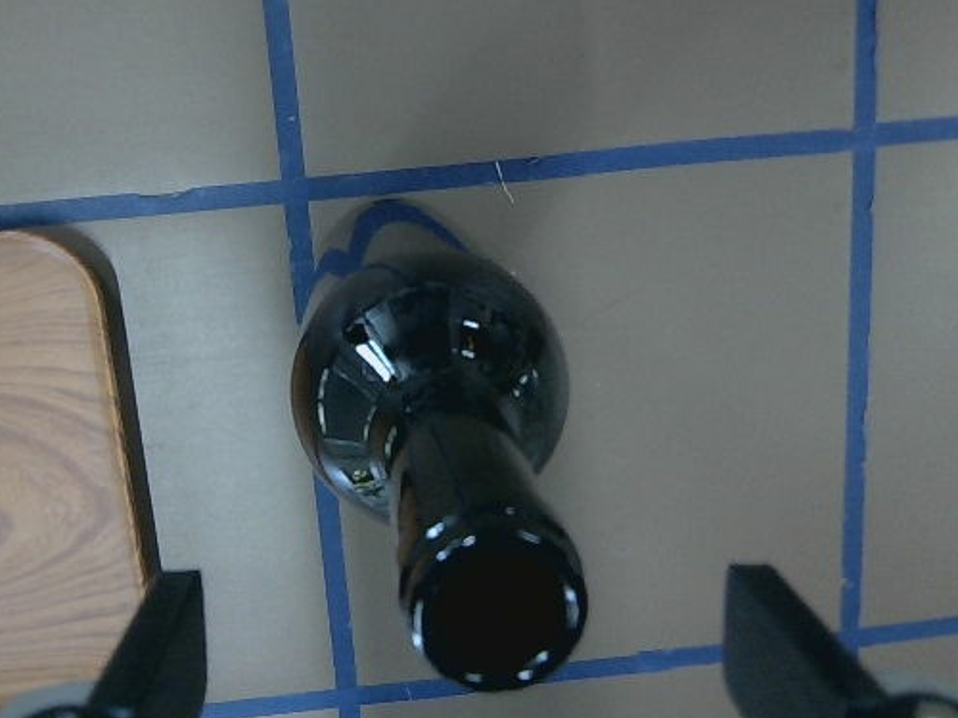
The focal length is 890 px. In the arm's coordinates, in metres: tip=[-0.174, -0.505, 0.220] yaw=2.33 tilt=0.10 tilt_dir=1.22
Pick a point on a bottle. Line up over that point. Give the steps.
Bottle: pixel (430, 376)
Going straight down, the gripper lands at: (459, 592)
Error right in the picture ≈ -0.001 m
Error up in the picture ≈ 0.026 m
Picture right, in the arm's axes = (cos(yaw), sin(yaw)) = (cos(2.33), sin(2.33)) = (-0.688, 0.725)
Picture up, in the arm's axes = (-sin(yaw), cos(yaw)) = (-0.725, -0.688)
Move = error right · picture right + error up · picture up = -0.001 · (-0.688, 0.725) + 0.026 · (-0.725, -0.688) = (-0.018, -0.019) m
Target = tip + move = (-0.174, -0.505) + (-0.018, -0.019) = (-0.192, -0.524) m
Distance to move = √((-0.018)² + (-0.019)²) = 0.026 m
Lined up before the move (within 0.02 m)? 0.026 ≥ 0.02, so no
